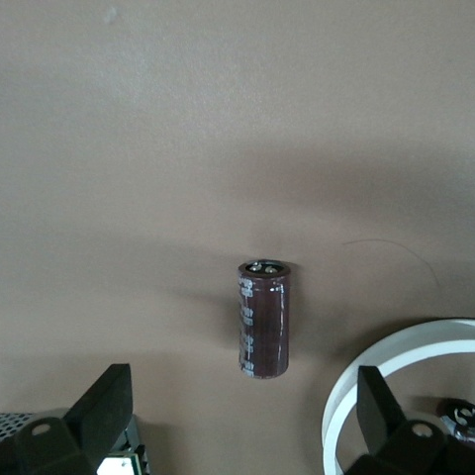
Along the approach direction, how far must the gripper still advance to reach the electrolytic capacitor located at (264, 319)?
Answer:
About 4.3 centimeters.
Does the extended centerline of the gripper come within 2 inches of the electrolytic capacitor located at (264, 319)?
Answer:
Yes.
